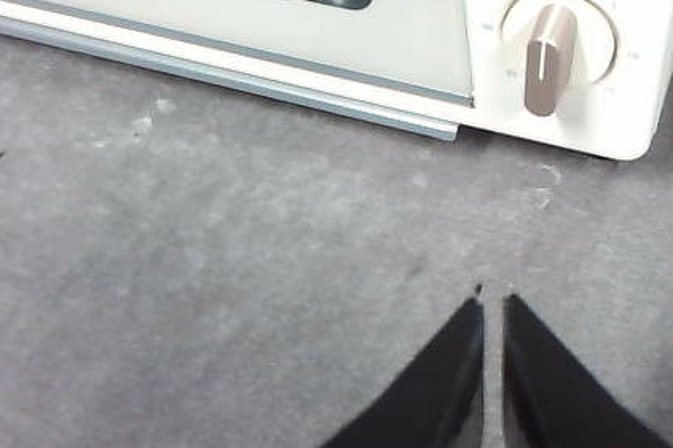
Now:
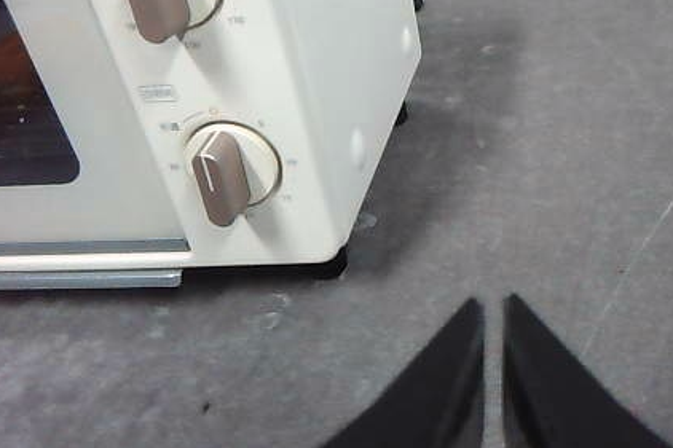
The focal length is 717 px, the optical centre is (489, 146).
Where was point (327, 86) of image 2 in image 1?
out of view
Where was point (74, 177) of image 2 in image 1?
[363, 6]
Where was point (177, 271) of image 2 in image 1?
[453, 126]
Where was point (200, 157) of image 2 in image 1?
[540, 41]
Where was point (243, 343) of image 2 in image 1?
[512, 219]
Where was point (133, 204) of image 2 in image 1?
[421, 48]
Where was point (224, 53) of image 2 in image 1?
out of view
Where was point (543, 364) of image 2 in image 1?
on the gripper
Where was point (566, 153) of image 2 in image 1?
out of view
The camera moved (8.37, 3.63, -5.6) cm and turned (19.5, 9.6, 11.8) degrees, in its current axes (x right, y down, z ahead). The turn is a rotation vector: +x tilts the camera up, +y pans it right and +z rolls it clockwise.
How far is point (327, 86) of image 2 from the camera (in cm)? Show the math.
In image 1: out of view, so can't triangulate
Depth ≈ 28.8 cm
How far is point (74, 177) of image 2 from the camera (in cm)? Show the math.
In image 1: (363, 6)
Lens distortion: small
Without the rotation = (363, 6) rotated by (-19.5, -9.6, -11.8) degrees = (232, 294)
Disparity in x = 232 − 74 = 158 px
Pixels from centre = 232 − 489 = -257 px
Depth = (focal length × move right − pixels from centre × move ahead) / disparity = (717 × 8.37 − (-257) × (-5.6)) / 158 = (6001.29 − 1439.2) / 158 = 4562.09 / 158 = 28.9 cm
